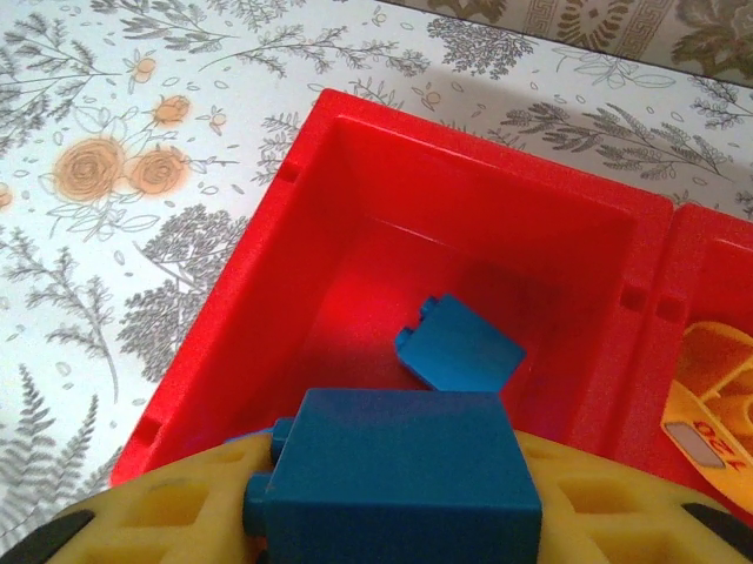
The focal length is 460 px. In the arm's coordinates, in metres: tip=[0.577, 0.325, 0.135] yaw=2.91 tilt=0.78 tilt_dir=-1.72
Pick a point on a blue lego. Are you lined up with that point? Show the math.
Blue lego: pixel (391, 476)
Spot straight below the gripper: (385, 456)
Offset right in the image ≈ 0.003 m
Offset up in the image ≈ -0.002 m
Image right, in the arm's axes = (cos(yaw), sin(yaw)) = (cos(2.91), sin(2.91)) = (-0.973, 0.230)
Image up, in the arm's axes = (-sin(yaw), cos(yaw)) = (-0.230, -0.973)
Move = offset right × image right + offset up × image up = 0.003 × (-0.973, 0.230) + (-0.002) × (-0.230, -0.973) = (-0.002, 0.003) m
Target = tip + move = (0.577, 0.325) + (-0.002, 0.003) = (0.575, 0.328) m
Length of the move = √((-0.002)² + 0.003²) = 0.004 m
Lined up (within 0.02 m)? 0.004 < 0.02, so yes
